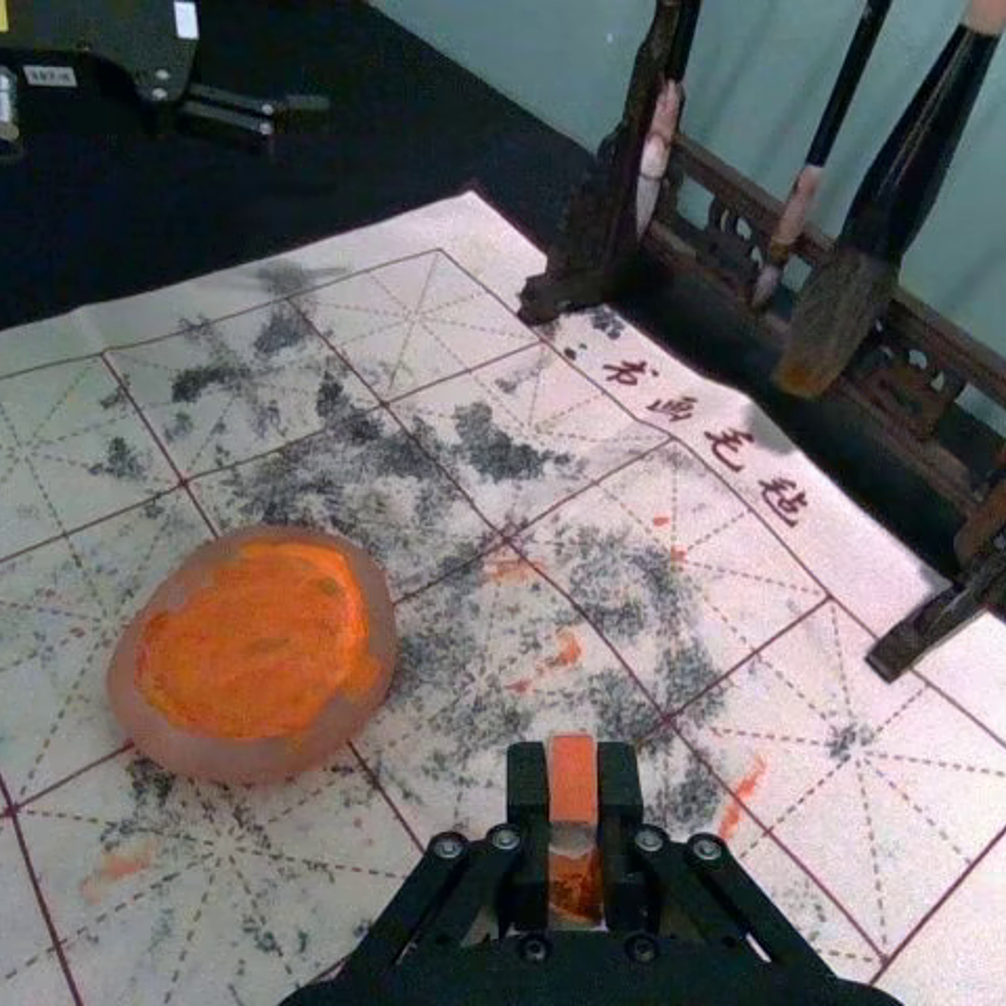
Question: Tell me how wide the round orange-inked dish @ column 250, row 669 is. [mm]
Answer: 100 millimetres

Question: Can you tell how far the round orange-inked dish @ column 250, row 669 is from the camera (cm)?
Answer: 28.2 centimetres

